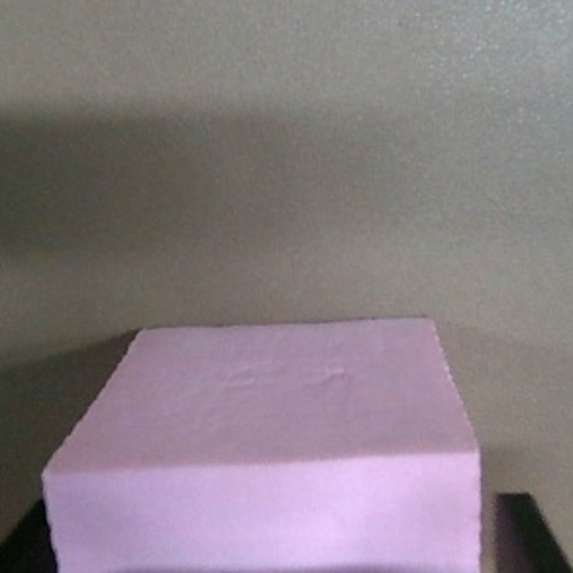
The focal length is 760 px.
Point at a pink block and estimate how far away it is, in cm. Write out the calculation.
Pixel: (265, 495)
Edge pixels: (50, 510), (479, 510)
Size in pixels = 479 - 50 = 429 px
True size ≈ 6.3 cm
Distance from the camera = focal length · true size / size in pixels = 760 · 6.3 / 429 = 11.2 cm
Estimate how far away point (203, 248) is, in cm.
16.2
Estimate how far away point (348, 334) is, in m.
0.16
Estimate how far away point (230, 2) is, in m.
0.15
